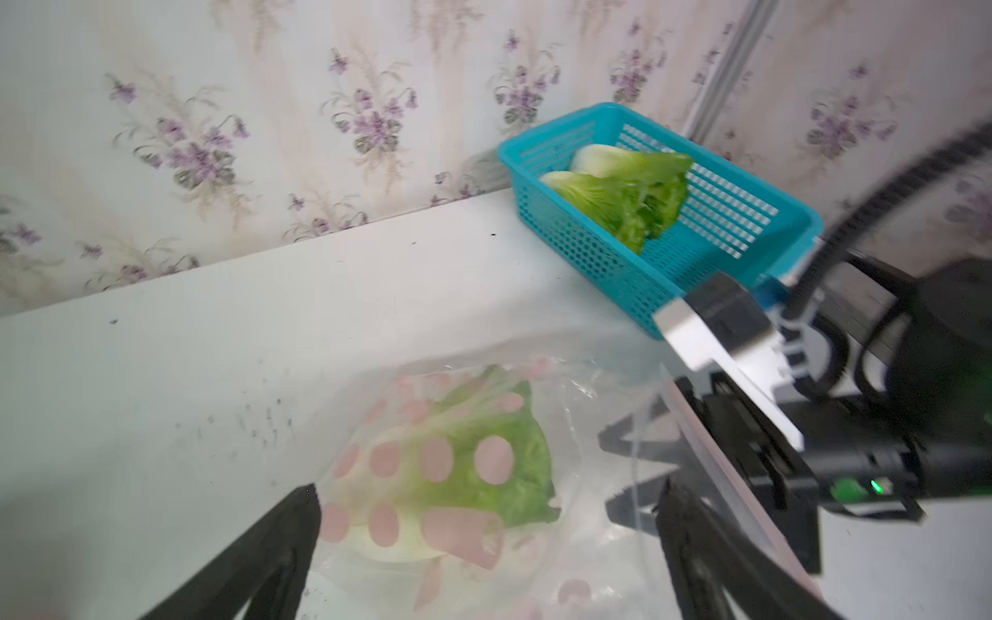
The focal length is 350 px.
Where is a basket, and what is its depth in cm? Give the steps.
Position in the image: (742, 231)
Edge pixels: (585, 276), (700, 146)
Size in the image = sqrt((700 - 585)^2 + (276 - 146)^2) = 174 px
True size ≈ 25.0 cm
Distance = focal length * true size / size in the image = 350 * 25.0 / 174 = 50.3 cm
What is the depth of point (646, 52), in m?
0.591
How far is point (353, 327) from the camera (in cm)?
42.7
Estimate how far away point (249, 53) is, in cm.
36.1
